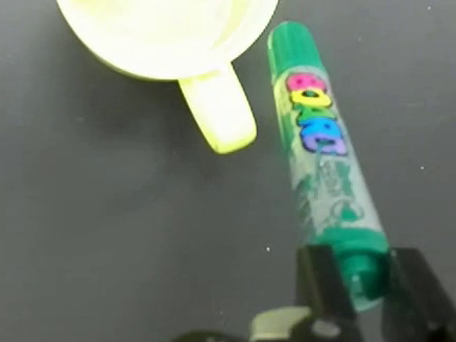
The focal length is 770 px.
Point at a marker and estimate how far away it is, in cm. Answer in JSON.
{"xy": [336, 211], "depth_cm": 17.8}
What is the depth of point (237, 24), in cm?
31.6
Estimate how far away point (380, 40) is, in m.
0.394
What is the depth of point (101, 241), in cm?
38.8
